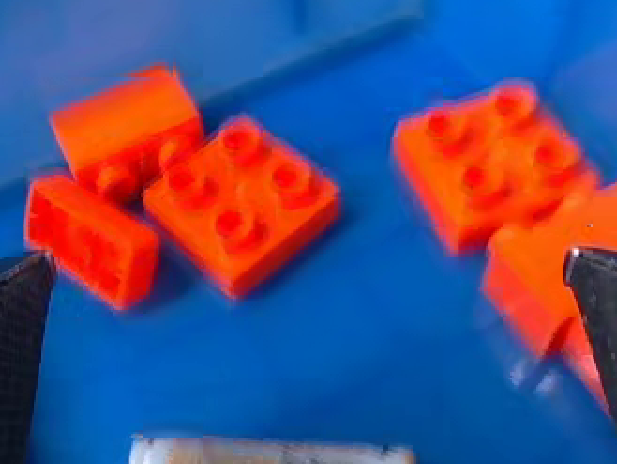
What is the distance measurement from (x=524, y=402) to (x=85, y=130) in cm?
11.0

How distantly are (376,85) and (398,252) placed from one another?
0.053 meters

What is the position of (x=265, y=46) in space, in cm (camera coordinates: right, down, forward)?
(-1.1, -4.9, 19.4)

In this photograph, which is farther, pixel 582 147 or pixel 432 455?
pixel 582 147

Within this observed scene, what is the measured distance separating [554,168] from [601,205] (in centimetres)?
1.2

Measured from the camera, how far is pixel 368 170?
0.590ft

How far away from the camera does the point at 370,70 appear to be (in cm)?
20.1

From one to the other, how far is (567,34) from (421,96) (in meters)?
0.040

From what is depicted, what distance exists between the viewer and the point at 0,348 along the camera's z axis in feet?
0.253

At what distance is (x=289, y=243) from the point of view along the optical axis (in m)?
0.162

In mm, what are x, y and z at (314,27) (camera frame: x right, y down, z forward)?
(1, -55, 199)

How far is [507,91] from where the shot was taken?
0.174m

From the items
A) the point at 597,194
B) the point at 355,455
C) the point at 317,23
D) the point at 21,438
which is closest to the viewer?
the point at 21,438

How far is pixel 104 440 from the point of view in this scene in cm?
14.3

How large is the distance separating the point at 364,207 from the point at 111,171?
0.059m

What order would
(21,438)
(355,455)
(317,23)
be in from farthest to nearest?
(317,23) → (355,455) → (21,438)

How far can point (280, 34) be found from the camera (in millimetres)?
195

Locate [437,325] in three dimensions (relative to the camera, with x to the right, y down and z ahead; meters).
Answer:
(0.026, 0.019, 0.156)

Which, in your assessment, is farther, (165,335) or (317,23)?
(317,23)

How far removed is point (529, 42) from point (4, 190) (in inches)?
5.05

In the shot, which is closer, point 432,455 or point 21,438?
point 21,438

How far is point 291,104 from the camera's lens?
0.195 metres

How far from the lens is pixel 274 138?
18.8cm
